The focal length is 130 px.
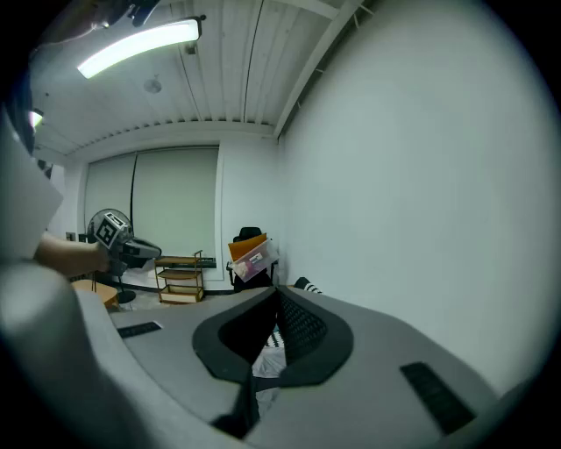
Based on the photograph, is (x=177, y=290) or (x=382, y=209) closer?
(x=382, y=209)

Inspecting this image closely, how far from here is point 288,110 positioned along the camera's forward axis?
1.43m

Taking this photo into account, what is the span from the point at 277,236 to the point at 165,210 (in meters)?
1.94

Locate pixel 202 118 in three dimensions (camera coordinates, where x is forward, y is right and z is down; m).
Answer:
(1.686, -1.293, -1.758)

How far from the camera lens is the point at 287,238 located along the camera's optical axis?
1.80 metres

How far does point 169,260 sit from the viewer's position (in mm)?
1632

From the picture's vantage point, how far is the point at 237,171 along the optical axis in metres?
1.96

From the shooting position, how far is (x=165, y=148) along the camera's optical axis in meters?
1.78

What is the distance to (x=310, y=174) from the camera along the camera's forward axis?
1.22 metres

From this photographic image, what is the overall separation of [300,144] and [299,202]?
0.70 meters

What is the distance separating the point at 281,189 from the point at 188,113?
201.5cm

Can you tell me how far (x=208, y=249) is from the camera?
6.476 feet

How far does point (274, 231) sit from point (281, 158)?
1173 millimetres

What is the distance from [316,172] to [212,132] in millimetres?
1921

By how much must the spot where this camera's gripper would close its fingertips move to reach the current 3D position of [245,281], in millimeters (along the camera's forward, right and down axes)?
(1409, -412, 641)

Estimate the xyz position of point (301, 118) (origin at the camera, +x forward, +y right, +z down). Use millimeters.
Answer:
(1339, 259, -1261)

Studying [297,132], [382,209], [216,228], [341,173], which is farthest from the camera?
[216,228]

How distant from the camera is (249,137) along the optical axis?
2000mm

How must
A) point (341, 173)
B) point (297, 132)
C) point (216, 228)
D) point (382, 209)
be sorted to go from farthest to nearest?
point (216, 228)
point (297, 132)
point (341, 173)
point (382, 209)

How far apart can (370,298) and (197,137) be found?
9.348 feet

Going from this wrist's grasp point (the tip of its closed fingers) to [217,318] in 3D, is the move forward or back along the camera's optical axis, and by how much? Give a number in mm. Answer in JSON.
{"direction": "back", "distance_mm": 46}

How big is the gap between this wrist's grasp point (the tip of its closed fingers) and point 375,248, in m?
0.68

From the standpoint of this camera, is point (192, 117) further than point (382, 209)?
Yes

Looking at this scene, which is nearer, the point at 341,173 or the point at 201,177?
the point at 341,173

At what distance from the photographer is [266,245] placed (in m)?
1.60

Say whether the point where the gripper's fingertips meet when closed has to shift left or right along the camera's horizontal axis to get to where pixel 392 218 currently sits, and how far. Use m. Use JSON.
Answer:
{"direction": "right", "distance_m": 0.506}

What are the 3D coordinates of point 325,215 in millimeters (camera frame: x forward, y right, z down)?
(1006, 354, -68)
